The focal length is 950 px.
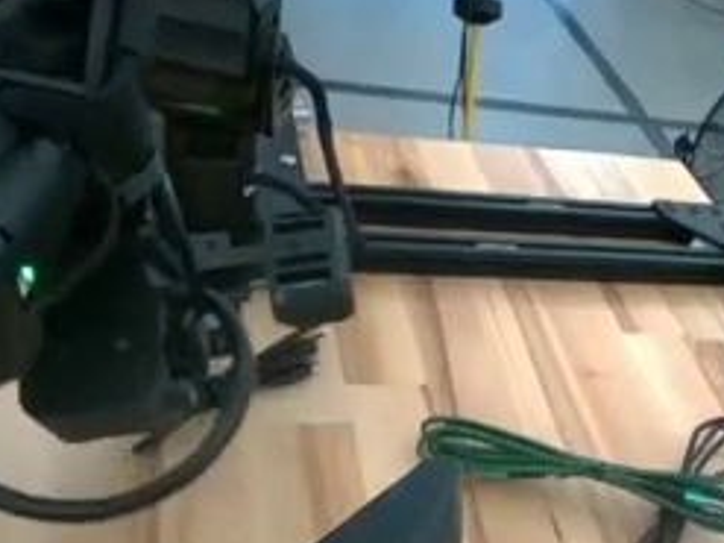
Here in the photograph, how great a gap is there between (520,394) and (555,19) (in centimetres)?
342.6

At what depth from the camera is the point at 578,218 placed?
668mm

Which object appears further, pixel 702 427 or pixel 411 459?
pixel 702 427

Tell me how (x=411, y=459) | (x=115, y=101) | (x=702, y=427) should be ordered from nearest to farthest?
(x=115, y=101) < (x=411, y=459) < (x=702, y=427)

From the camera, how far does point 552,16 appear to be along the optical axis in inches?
147.32

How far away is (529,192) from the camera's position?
0.699m

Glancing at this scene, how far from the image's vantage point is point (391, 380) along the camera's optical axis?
1.722 feet

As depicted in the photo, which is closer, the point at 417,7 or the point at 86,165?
the point at 86,165

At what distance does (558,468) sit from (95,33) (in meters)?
0.299

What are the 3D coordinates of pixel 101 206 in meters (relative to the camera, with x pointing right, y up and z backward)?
(-0.079, 0.019, -0.317)

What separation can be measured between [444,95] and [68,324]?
2.640m

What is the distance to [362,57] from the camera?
2.995 metres

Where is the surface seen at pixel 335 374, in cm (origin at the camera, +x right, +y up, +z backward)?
(-1.2, -5.6, -52.4)

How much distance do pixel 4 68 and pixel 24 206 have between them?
3.7 cm

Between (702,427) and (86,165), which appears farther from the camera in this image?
(702,427)

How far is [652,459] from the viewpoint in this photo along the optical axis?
50.1cm

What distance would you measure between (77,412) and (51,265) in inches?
2.17

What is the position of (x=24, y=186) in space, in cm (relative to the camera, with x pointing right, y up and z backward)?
(-8.9, 2.2, -27.7)

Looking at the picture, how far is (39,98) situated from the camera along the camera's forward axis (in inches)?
10.95

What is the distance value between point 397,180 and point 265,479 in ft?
0.948

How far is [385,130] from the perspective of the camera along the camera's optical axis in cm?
265.4

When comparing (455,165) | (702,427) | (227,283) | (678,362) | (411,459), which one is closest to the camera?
(227,283)

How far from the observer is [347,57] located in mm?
2979
